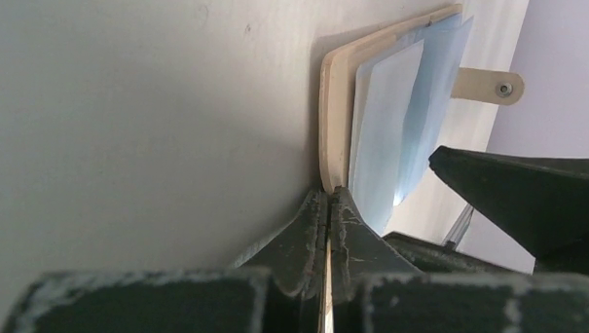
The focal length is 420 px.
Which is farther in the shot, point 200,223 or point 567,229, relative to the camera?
point 567,229

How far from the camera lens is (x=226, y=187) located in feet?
0.355

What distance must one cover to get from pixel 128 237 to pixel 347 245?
0.045 m

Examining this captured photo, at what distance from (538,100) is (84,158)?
0.706 metres

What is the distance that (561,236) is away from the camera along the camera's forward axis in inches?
7.45

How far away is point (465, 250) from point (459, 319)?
801 mm

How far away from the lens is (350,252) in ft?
0.289

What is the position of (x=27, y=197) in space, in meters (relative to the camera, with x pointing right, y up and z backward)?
(-0.040, -0.005, -0.067)

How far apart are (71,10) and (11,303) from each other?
47 millimetres

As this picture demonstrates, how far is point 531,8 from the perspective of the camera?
598 mm

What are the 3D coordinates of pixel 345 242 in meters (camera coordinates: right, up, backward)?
(0.012, -0.017, -0.094)

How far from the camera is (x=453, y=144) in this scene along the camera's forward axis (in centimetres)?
36.7

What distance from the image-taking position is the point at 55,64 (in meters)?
0.064

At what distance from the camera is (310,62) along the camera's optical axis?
0.400ft

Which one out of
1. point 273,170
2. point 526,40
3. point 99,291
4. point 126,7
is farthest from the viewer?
point 526,40

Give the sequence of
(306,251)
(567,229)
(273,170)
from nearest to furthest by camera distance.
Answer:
(306,251) → (273,170) → (567,229)

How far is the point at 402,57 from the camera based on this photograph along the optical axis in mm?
167

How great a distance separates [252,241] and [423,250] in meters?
0.070

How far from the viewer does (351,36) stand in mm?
138

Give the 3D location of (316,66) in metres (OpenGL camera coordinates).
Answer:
(0.007, 0.030, -0.126)

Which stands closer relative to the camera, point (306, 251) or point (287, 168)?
point (306, 251)

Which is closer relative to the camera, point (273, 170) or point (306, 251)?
point (306, 251)

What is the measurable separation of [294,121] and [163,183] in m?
0.048
